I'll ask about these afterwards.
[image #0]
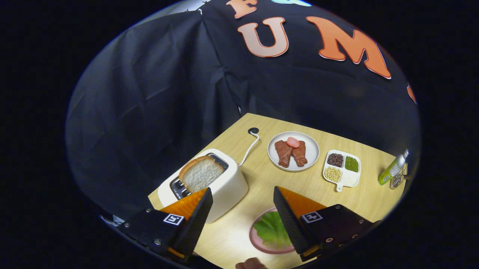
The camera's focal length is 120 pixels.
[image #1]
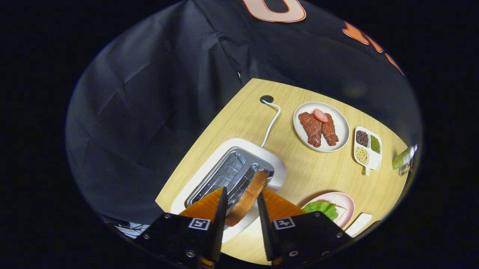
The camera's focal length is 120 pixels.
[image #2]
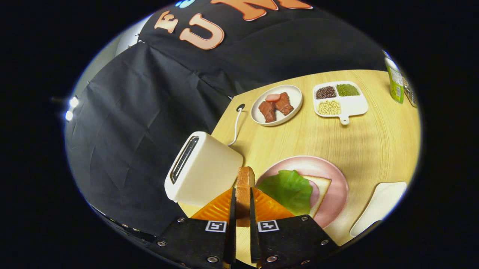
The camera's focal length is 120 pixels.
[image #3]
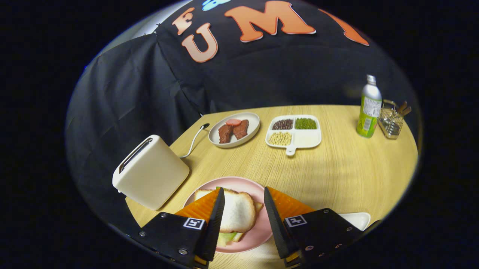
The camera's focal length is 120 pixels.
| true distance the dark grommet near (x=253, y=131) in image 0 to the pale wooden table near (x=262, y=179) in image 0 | 0.302 m. |
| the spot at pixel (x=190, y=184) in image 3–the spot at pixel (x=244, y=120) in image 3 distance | 0.331 m. |
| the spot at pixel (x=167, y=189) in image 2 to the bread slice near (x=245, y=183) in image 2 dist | 0.243 m. |
